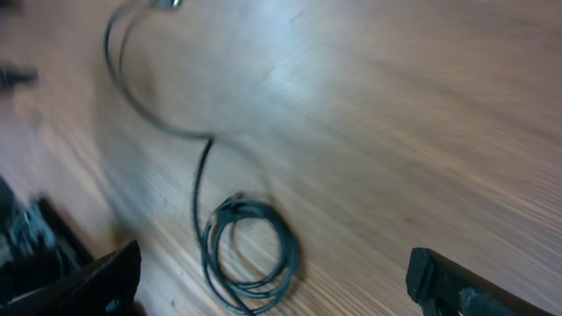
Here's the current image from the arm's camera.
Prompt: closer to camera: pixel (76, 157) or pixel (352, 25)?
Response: Pixel (352, 25).

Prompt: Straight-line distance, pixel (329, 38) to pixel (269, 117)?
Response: About 9.2 cm.

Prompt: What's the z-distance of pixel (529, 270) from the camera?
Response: About 19.3 cm.

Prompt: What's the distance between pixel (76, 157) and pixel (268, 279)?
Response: About 37.1 cm.

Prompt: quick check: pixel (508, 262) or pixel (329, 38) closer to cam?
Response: Pixel (508, 262).

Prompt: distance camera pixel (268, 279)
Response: About 28.1 cm.

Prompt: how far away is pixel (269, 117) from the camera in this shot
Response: About 28.6 cm.

